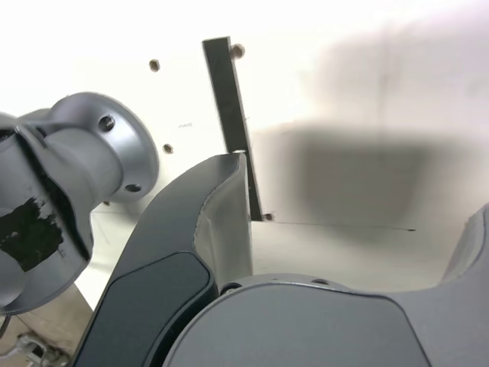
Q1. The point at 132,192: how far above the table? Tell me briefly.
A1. Measured up from the table, the point at 132,192 is at 1.7 cm.

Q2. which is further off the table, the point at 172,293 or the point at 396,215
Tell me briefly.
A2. Of the point at 172,293 and the point at 396,215, the point at 172,293 is higher.

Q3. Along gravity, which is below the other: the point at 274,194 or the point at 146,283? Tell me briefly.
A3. The one that's lower is the point at 274,194.

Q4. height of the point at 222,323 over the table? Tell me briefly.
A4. Measured up from the table, the point at 222,323 is at 17.0 cm.

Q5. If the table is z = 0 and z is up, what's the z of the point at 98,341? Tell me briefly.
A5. The point at 98,341 is 17.7 cm above the table.

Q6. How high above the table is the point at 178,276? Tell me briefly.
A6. The point at 178,276 is 16.0 cm above the table.

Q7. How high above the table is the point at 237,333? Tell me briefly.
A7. The point at 237,333 is 17.1 cm above the table.

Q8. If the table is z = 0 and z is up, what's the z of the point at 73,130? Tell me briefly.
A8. The point at 73,130 is 3.0 cm above the table.

